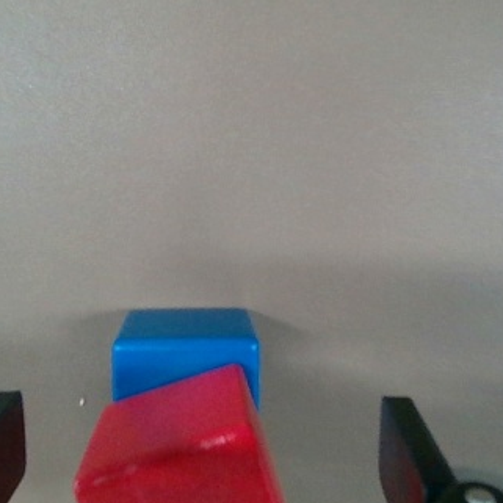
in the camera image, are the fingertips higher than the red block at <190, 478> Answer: yes
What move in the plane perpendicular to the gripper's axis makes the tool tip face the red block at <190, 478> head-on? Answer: left 0.2 inches and down 0.5 inches
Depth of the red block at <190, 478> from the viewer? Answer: 6.0 inches
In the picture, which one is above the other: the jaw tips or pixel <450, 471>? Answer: the jaw tips
